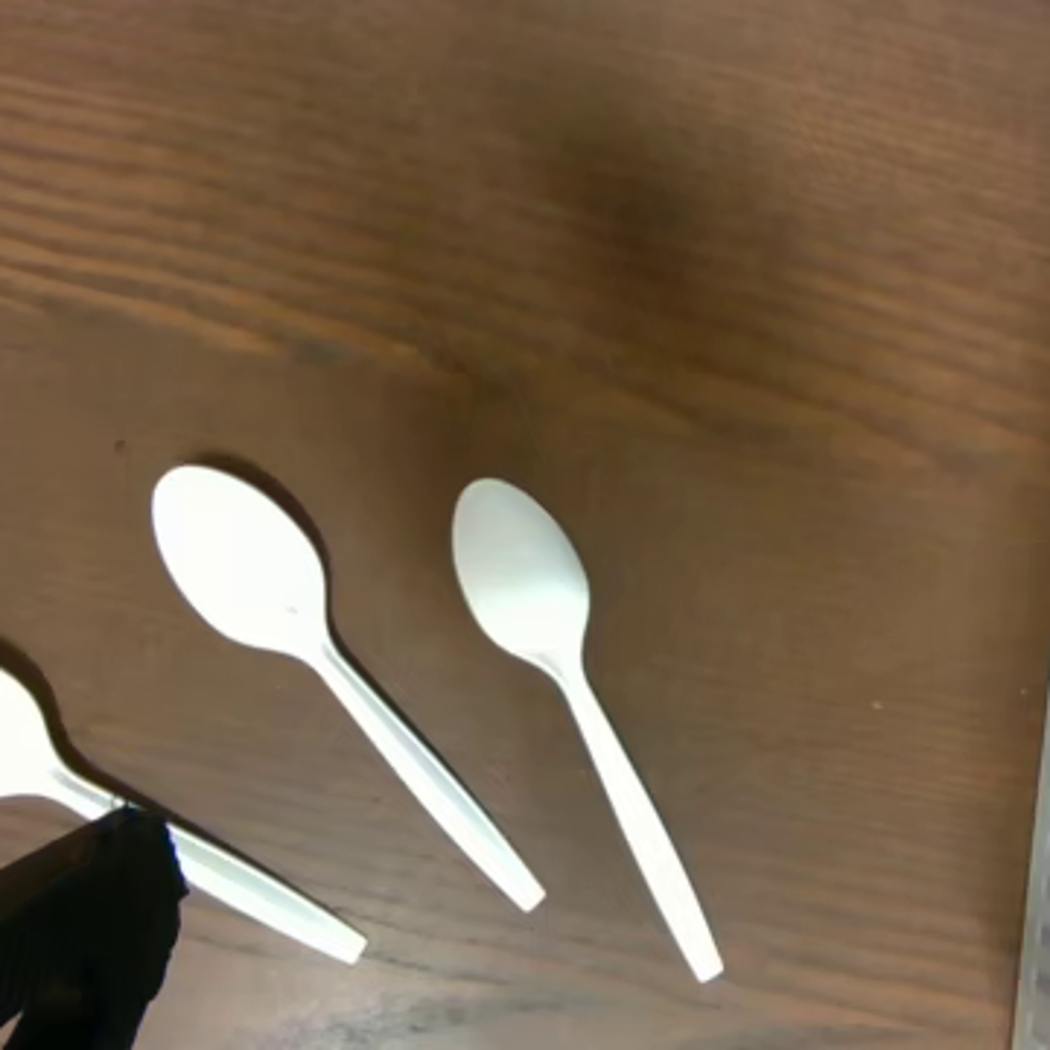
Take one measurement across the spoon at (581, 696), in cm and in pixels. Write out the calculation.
Actual span ≈ 17.1 cm
Edge pixels: (474, 482), (719, 972)
Apparent span = √((719 − 474)² + (972 − 482)²) = 548 px
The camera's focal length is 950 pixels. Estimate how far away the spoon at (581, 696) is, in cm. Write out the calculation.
Depth = focal length × actual span / apparent span = 950 × 17.1 / 548 = 29.6 cm
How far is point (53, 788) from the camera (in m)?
0.27
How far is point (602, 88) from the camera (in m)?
0.34
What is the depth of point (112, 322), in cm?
30.4
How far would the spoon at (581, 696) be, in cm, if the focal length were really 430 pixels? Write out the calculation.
Depth = focal length × actual span / apparent span = 430 × 17.1 / 548 = 13.4 cm
